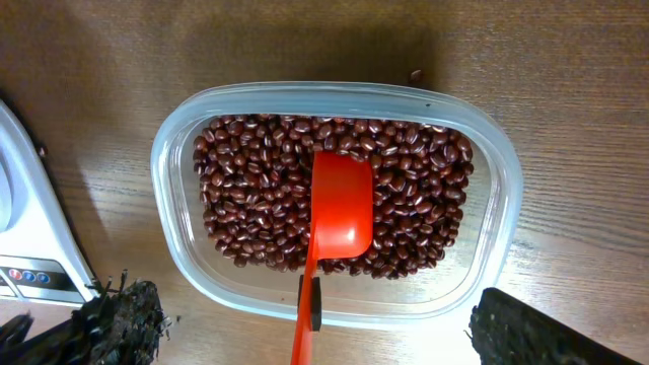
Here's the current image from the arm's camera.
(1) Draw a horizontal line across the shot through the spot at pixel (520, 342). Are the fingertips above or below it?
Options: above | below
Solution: above
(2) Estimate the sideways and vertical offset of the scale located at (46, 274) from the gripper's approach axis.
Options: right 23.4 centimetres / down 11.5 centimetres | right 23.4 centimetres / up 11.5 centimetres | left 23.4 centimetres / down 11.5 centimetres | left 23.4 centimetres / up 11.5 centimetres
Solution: left 23.4 centimetres / down 11.5 centimetres
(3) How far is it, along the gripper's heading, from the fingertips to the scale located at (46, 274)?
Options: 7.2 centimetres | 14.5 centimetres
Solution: 14.5 centimetres
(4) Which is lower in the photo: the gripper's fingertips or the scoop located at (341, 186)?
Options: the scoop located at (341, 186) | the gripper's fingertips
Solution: the gripper's fingertips
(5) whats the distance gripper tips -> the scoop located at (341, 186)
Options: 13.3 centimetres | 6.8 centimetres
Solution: 6.8 centimetres
